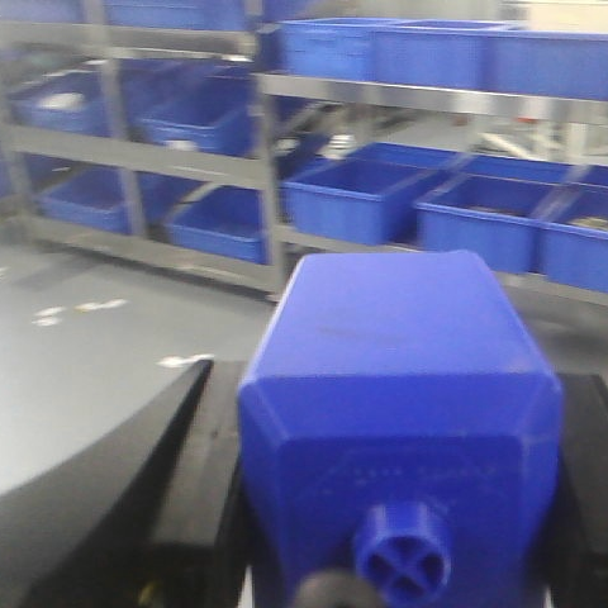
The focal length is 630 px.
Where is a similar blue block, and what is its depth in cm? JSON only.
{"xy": [403, 394], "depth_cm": 8.4}
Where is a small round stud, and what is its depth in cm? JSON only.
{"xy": [403, 571], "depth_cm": 8.0}
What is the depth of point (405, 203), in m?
2.042
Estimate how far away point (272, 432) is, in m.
0.081
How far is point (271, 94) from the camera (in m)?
1.975
